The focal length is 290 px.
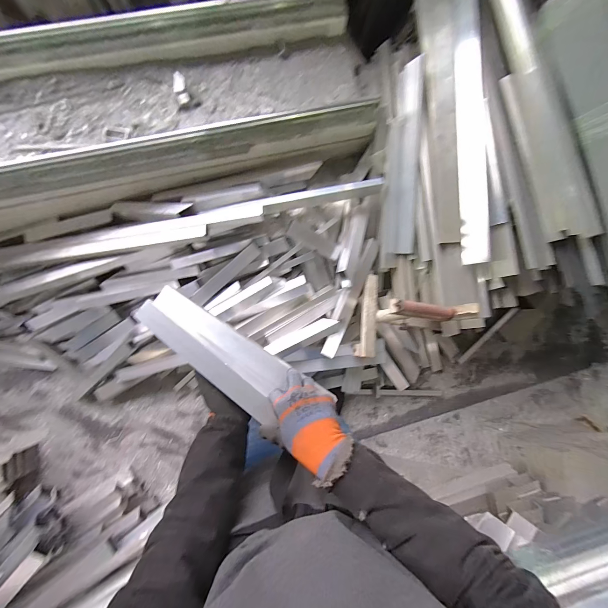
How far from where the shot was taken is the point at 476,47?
37.79 inches

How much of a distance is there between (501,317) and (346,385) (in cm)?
80.5

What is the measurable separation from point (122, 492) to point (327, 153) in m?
1.559

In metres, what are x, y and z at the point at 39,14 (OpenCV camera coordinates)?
(-1.142, -1.249, 1.236)

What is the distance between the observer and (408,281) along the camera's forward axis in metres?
1.140

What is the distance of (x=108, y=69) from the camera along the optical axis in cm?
96.6

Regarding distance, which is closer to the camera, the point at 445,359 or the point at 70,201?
the point at 70,201

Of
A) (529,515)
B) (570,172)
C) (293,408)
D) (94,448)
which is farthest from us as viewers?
(94,448)

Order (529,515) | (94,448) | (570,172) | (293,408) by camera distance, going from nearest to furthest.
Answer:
1. (293,408)
2. (570,172)
3. (529,515)
4. (94,448)

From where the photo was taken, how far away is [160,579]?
34.8 cm

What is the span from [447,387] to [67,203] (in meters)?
1.731

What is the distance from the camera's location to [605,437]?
1188 mm

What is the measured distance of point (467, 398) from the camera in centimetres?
137.4

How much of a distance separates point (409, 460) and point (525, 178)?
1213 mm

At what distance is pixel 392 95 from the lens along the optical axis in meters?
1.121

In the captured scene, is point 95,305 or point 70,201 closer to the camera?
point 70,201

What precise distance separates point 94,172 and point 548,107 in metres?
1.487

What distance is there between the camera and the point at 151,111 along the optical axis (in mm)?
994

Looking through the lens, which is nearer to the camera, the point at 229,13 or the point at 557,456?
the point at 229,13

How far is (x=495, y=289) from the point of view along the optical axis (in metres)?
1.021

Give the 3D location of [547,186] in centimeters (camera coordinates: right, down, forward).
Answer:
(79.0, -38.2, 92.7)

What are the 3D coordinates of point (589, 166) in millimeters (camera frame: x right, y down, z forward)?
(903, -437, 907)
